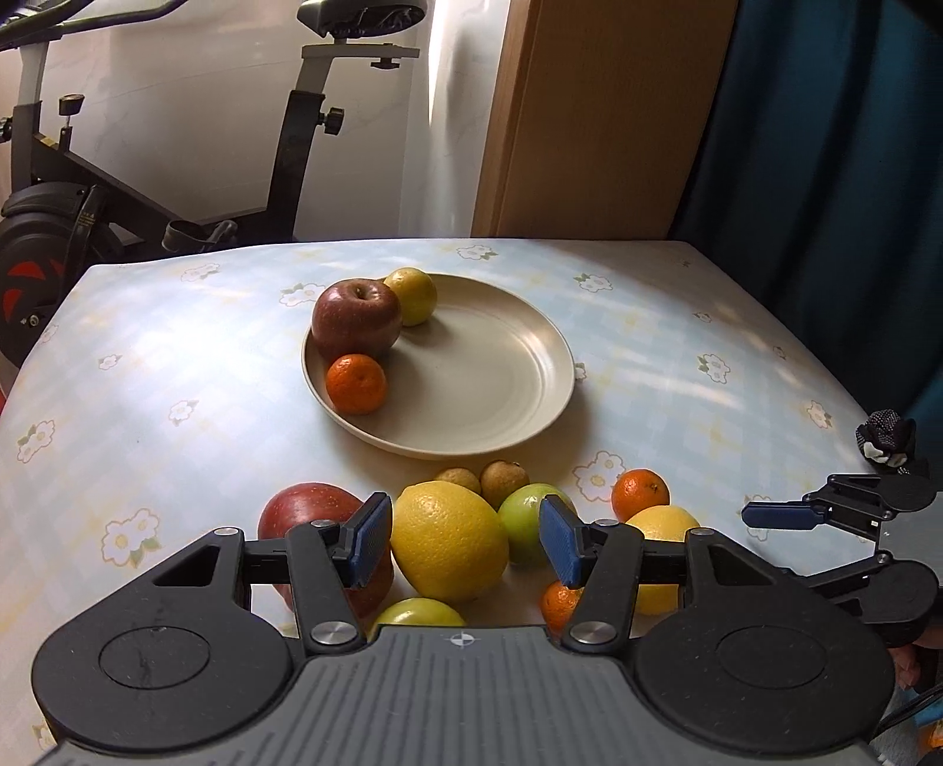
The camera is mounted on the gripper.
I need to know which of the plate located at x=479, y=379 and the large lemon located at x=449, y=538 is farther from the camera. The plate
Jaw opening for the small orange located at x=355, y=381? 3.9 cm
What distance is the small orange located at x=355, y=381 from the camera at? 26.7 cm
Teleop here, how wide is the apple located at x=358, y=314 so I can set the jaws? 6.3 cm
